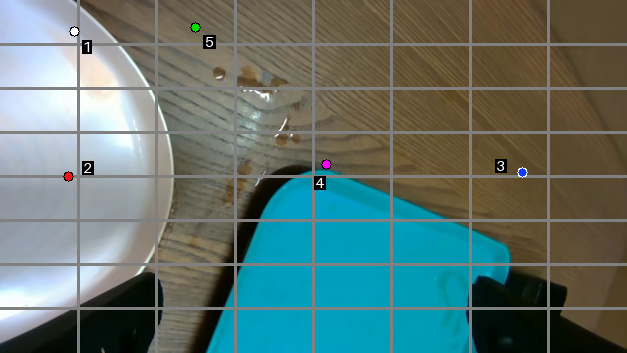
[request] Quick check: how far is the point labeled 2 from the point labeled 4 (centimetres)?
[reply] 16.9 cm
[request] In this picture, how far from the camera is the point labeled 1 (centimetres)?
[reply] 14.8 cm
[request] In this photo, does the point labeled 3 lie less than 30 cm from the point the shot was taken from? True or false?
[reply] False
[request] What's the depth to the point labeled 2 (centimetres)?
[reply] 16.6 cm
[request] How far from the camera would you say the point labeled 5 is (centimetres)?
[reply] 18.8 cm
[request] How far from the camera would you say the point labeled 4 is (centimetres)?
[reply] 26.1 cm
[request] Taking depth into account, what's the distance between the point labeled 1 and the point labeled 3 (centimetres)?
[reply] 51.2 cm
